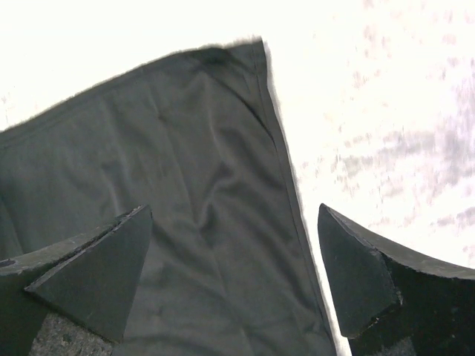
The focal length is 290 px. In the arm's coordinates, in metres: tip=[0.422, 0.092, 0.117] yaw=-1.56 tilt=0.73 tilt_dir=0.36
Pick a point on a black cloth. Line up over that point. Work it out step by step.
Black cloth: at (179, 136)
Spot straight below the gripper: (273, 175)
Error right in the picture ≈ -0.086 m
Error up in the picture ≈ 0.031 m
Picture right, in the arm's axes = (cos(yaw), sin(yaw)) = (cos(-1.56), sin(-1.56)) = (0.011, -1.000)
Picture up, in the arm's axes = (-sin(yaw), cos(yaw)) = (1.000, 0.011)
Move = error right × picture right + error up × picture up = -0.086 × (0.011, -1.000) + 0.031 × (1.000, 0.011) = (0.030, 0.086) m
Goal = tip + move = (0.422, 0.092) + (0.030, 0.086) = (0.452, 0.178) m
Distance to move = √(0.030² + 0.086²) = 0.091 m
Lined up to begin with (within 0.02 m)? 0.091 ≥ 0.02, so no
